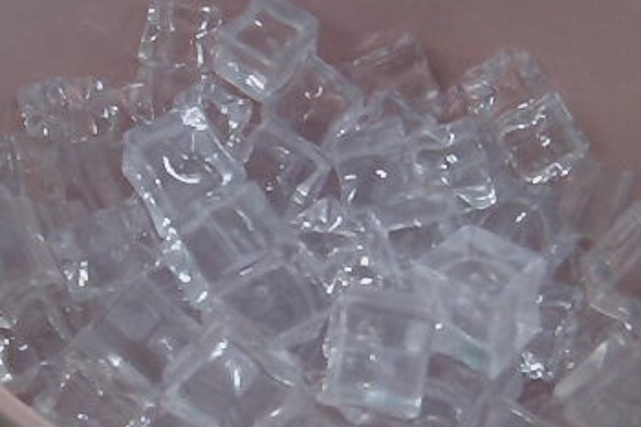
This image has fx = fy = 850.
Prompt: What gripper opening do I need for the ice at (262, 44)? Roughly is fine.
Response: 31 mm

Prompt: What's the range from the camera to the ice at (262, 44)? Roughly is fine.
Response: 252 mm

